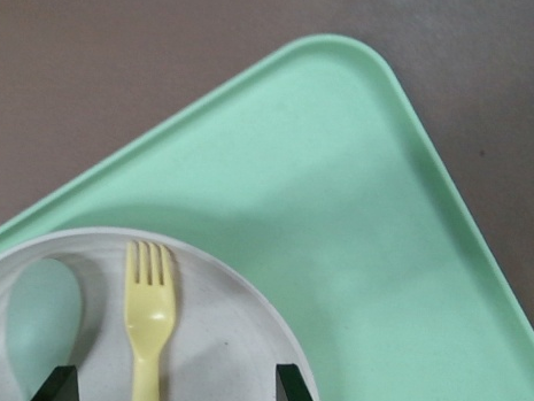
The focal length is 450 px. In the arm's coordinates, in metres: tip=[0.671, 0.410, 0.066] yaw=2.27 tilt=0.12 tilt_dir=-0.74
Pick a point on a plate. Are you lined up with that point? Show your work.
Plate: pixel (227, 345)
Spot straight below the gripper: (198, 320)
Offset right in the picture ≈ 0.015 m
Offset up in the picture ≈ -0.013 m
Picture right, in the arm's axes = (cos(yaw), sin(yaw)) = (cos(2.27), sin(2.27)) = (-0.644, 0.765)
Picture up, in the arm's axes = (-sin(yaw), cos(yaw)) = (-0.765, -0.644)
Move = offset right × picture right + offset up × picture up = 0.015 × (-0.644, 0.765) + (-0.013) × (-0.765, -0.644) = (0.000, 0.020) m
New position = tip + move = (0.671, 0.410) + (0.000, 0.020) = (0.671, 0.430) m
Length of the move = √(0.000² + 0.020²) = 0.02000 m
Lined up (within 0.02 m)? 0.02000 ≥ 0.02, so no
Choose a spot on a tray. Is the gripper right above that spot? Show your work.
Tray: pixel (303, 175)
Spot straight below the gripper: (198, 320)
Offset right in the picture ≈ 0.051 m
Offset up in the picture ≈ 0.072 m
Picture right, in the arm's axes = (cos(yaw), sin(yaw)) = (cos(2.27), sin(2.27)) = (-0.644, 0.765)
Picture up, in the arm's axes = (-sin(yaw), cos(yaw)) = (-0.765, -0.644)
Move = offset right × picture right + offset up × picture up = 0.051 × (-0.644, 0.765) + 0.072 × (-0.765, -0.644) = (-0.088, -0.007) m
New position = tip + move = (0.671, 0.410) + (-0.088, -0.007) = (0.583, 0.403) m
Length of the move = √((-0.088)² + (-0.007)²) = 0.088 m
Lined up (within 0.02 m)? 0.088 ≥ 0.02, so no
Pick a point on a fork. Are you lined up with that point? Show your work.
Fork: pixel (148, 282)
Spot straight below the gripper: (198, 320)
Offset right in the picture ≈ -0.023 m
Offset up in the picture ≈ 0.021 m
Picture right, in the arm's axes = (cos(yaw), sin(yaw)) = (cos(2.27), sin(2.27)) = (-0.644, 0.765)
Picture up, in the arm's axes = (-sin(yaw), cos(yaw)) = (-0.765, -0.644)
Move = offset right × picture right + offset up × picture up = -0.023 × (-0.644, 0.765) + 0.021 × (-0.765, -0.644) = (-0.001, -0.031) m
New position = tip + move = (0.671, 0.410) + (-0.001, -0.031) = (0.670, 0.379) m
Length of the move = √((-0.001)² + (-0.031)²) = 0.031 m
Lined up (within 0.02 m)? 0.031 ≥ 0.02, so no
